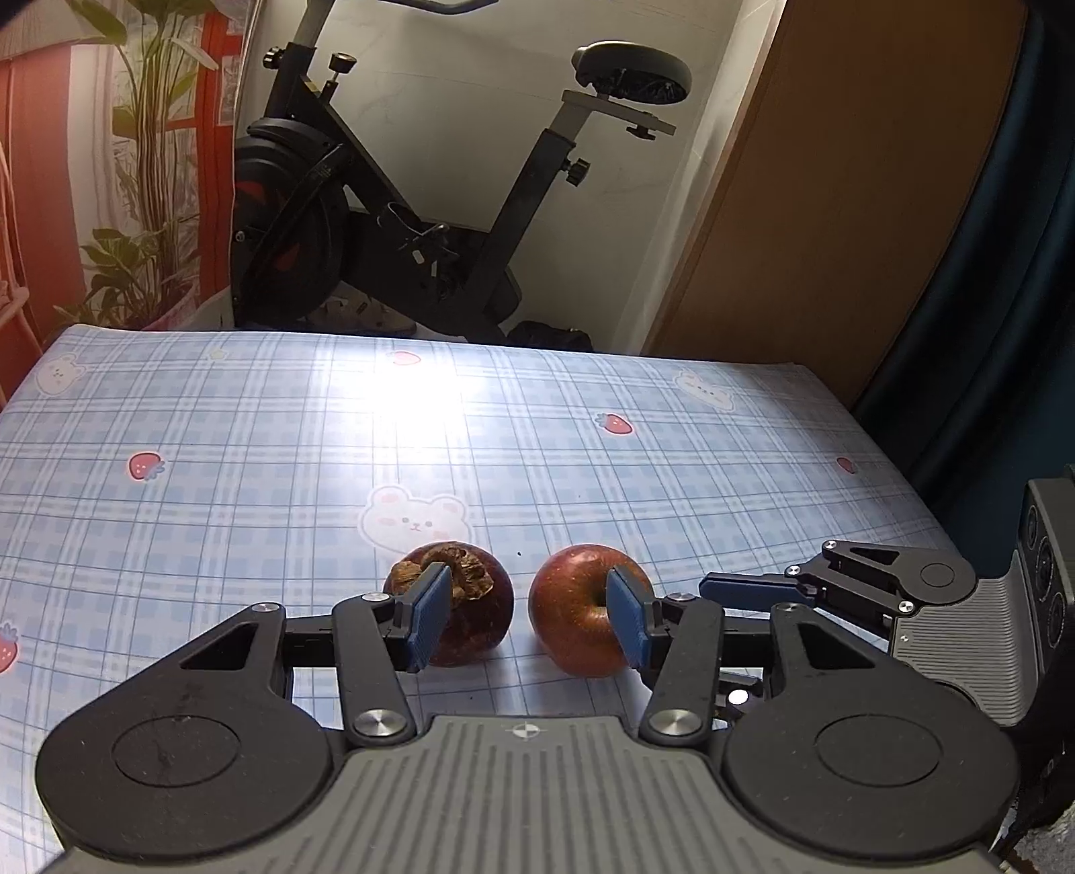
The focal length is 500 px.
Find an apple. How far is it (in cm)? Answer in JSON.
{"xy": [569, 617], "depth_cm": 21.2}
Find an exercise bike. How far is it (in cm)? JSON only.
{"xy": [296, 234], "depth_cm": 94.6}
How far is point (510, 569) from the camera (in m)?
0.280
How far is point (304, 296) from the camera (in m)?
1.047
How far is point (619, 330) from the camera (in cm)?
127.8
